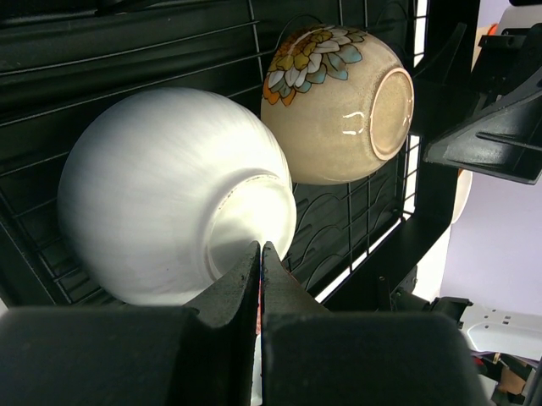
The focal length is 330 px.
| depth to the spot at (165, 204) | 0.12 meters |
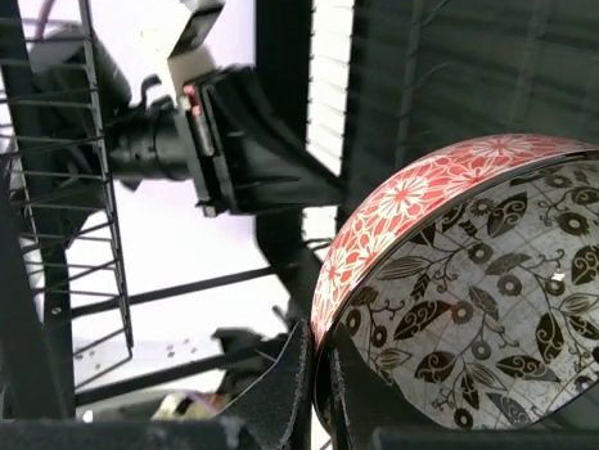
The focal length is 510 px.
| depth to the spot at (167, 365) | 0.66 meters |
